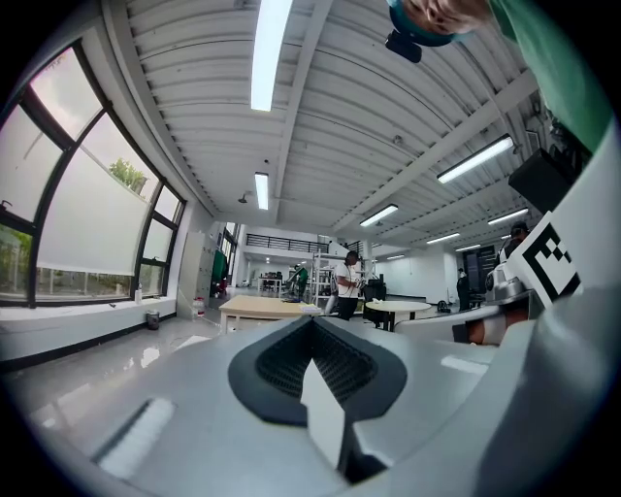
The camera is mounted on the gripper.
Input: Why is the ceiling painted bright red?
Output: It isn't red; the ceiling is white.
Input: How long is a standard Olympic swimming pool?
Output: 50 metres
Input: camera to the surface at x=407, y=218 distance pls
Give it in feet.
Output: Approx. 12 feet
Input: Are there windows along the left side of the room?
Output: Yes, large ones with dark frames.
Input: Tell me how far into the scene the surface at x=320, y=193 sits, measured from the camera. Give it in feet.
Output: Approx. 10 feet
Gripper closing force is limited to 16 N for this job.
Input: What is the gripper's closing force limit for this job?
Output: The gripper's closing force is limited to 16 N.
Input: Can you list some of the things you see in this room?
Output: Windows, ceiling lights, tables, people and a black-and-white marker
